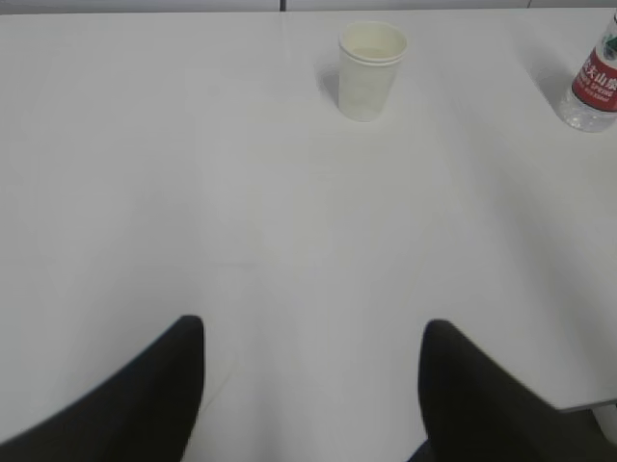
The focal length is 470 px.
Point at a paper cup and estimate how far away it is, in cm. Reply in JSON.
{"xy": [373, 45], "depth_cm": 52.8}
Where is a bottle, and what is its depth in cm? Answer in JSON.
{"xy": [588, 106], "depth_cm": 52.4}
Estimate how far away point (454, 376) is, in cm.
9.8
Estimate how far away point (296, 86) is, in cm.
56.5
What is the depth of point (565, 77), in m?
0.612
